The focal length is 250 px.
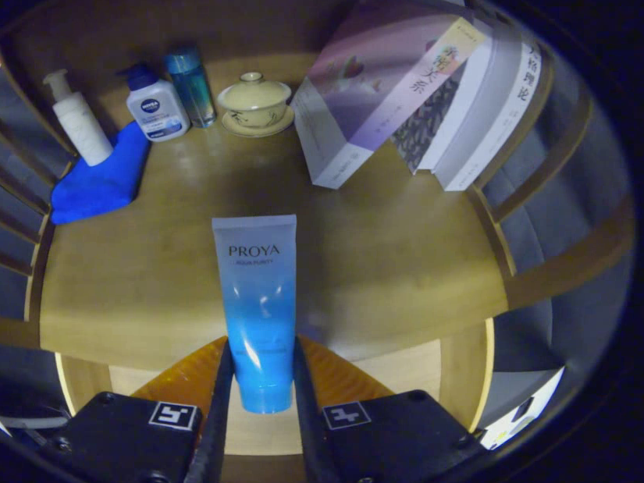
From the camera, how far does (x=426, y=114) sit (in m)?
0.203

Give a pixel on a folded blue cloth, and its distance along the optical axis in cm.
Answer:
(104, 179), 20.3 cm

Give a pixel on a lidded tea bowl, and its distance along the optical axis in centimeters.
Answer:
[254,103], 22.0 centimeters

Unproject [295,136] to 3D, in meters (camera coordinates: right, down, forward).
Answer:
(-0.027, -0.148, 0.282)

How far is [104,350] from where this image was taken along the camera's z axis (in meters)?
0.148

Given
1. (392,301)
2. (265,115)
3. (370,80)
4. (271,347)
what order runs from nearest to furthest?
1. (271,347)
2. (370,80)
3. (392,301)
4. (265,115)

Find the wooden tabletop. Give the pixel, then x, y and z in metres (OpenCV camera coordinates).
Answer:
(400, 268), at (0.073, 0.028, 0.222)

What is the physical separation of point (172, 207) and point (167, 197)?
1.8 cm

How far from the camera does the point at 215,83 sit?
237mm

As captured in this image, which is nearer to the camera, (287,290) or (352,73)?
(287,290)

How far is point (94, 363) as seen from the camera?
0.144m

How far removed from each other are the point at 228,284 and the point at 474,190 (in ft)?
0.945

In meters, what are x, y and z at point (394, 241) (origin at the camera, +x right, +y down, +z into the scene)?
(0.070, 0.000, 0.233)

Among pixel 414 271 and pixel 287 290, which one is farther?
pixel 414 271

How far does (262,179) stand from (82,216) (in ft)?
0.757

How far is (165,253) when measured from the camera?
202 millimetres

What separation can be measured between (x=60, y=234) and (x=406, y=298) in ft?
1.336

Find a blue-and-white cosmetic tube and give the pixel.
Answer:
(257, 300)

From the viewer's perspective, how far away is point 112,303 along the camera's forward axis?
171mm

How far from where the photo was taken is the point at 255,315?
107 mm

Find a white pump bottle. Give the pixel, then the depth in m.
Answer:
[78,121], 0.156 m

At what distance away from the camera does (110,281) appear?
17.9 centimetres
